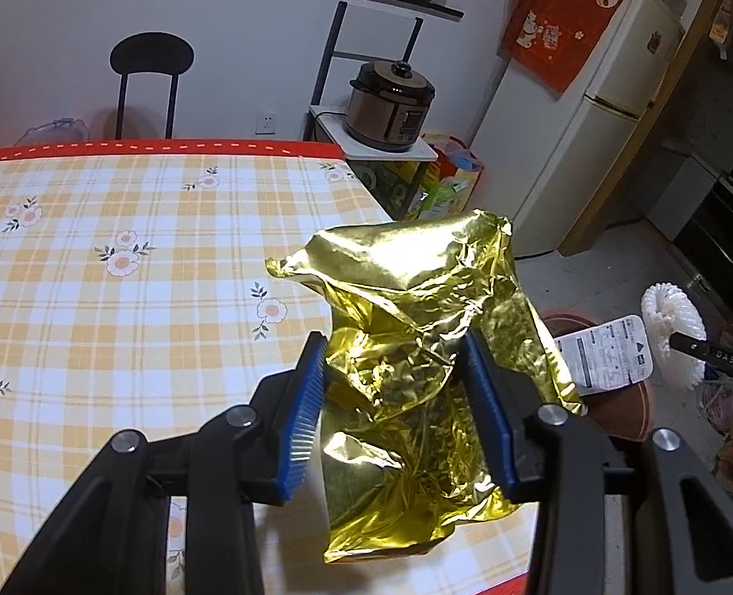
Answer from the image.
Q1. Which has the larger distance to the camera, the bench at pixel (75,283) or the white printed card at pixel (610,357)?
A1. The white printed card.

Q2. Give me the depth of the surface at (632,391). (Unit: cm)
A2. 50.9 cm.

Q3. The brown bin at pixel (620,411) or the surface at (271,96), which one's closer?
A3. The brown bin at pixel (620,411).

Q4. Let me know how far beyond the surface at (502,454) the crinkly gold foil wrapper at pixel (421,347) sits along the viewing direction. (Unit: cm)
A4. 4.2 cm.

